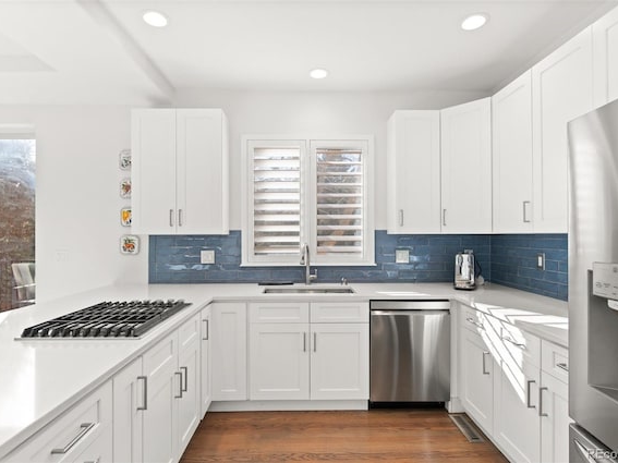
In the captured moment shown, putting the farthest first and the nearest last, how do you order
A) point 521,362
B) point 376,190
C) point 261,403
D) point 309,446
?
point 376,190 → point 261,403 → point 309,446 → point 521,362

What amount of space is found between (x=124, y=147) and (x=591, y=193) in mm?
3387

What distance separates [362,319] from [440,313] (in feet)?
1.91

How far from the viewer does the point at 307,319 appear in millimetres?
2805

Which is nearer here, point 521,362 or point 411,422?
point 521,362

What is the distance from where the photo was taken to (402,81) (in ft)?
10.5

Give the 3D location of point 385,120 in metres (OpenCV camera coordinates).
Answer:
(0.70, -1.02, 3.44)

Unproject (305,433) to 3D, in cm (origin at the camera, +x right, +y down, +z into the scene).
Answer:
(-2, 137, 255)

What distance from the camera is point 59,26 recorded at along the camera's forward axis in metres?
2.08

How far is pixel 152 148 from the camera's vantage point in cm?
303

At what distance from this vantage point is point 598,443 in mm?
1129

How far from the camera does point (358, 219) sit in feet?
11.3

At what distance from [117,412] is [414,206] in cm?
253

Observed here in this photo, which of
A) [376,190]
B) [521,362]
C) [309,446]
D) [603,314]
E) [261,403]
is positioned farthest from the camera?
[376,190]

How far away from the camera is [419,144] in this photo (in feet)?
10.2

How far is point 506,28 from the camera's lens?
2.39 metres

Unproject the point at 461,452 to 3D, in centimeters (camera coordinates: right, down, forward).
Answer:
(95, 137, 233)

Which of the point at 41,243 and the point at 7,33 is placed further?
the point at 41,243

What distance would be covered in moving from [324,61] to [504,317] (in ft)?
7.01

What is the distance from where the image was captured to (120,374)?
1377 mm

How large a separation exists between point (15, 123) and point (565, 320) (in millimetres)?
4369

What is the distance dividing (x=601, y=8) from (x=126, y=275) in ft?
12.8

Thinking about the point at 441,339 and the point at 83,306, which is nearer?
the point at 83,306
